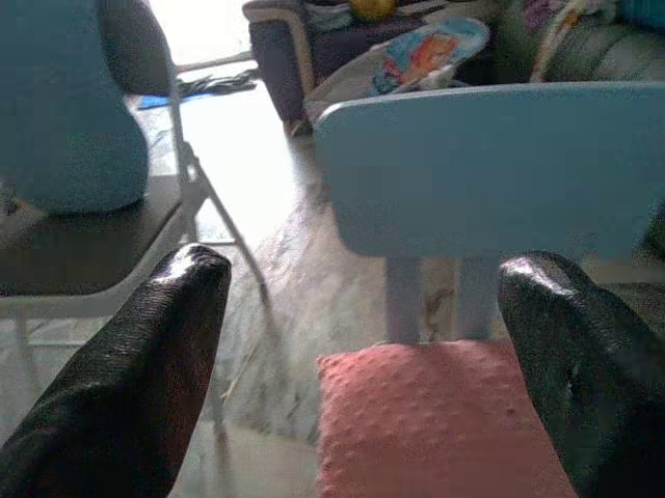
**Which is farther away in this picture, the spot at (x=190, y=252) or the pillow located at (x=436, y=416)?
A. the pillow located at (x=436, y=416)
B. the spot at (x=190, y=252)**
A

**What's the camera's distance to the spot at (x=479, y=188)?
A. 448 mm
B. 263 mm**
A

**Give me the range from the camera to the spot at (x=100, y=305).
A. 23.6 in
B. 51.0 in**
A

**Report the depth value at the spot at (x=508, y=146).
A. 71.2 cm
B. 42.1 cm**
B

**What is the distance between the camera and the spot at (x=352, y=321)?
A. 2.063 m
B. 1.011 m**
B

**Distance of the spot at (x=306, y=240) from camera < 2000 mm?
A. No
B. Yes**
B

